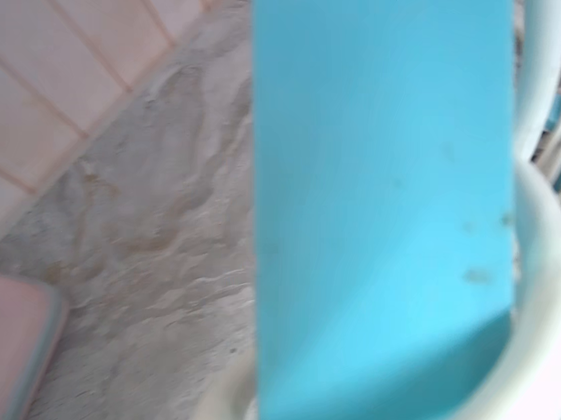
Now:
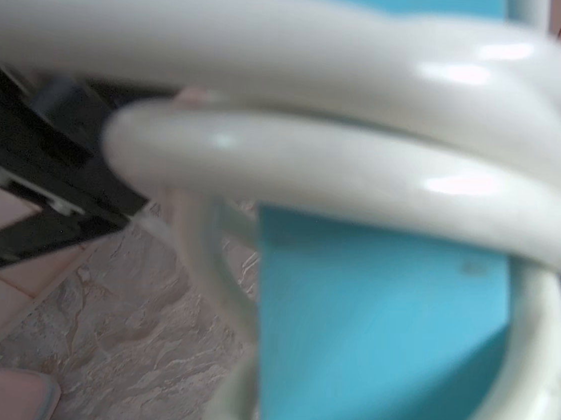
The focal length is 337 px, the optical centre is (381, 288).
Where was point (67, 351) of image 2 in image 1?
[74, 259]
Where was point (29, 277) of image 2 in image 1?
[20, 165]
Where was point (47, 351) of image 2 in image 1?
[51, 257]
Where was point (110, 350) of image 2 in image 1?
[123, 261]
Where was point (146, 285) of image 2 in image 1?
[161, 185]
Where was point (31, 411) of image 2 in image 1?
[34, 327]
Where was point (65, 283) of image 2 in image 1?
[66, 177]
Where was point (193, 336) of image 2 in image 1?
[220, 251]
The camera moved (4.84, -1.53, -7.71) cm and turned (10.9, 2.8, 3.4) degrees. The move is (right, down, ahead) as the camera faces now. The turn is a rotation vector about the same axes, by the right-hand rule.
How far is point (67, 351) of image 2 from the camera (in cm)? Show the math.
Match in image 1: (74, 259)
Lens distortion: small
Corrected for the turn = (74, 259) rotated by (-10.9, -2.8, -3.4) degrees = (41, 343)
Disparity in x = 41 - 67 = -26 px
Pixels from centre = 41 - 381 = -340 px
Depth = (focal length * move right - pixels from centre * move ahead) / disparity = (337 * 4.84 - (-340) * (-7.71)) / (-26) = (1631.08 - 2621.4) / (-26) = -990.32 / (-26) = 38.1 cm
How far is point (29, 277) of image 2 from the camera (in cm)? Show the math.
Match in image 1: (20, 165)
Lens distortion: small, but non-square pixels can throw off triangulation
Estimated depth ~ 38.8 cm
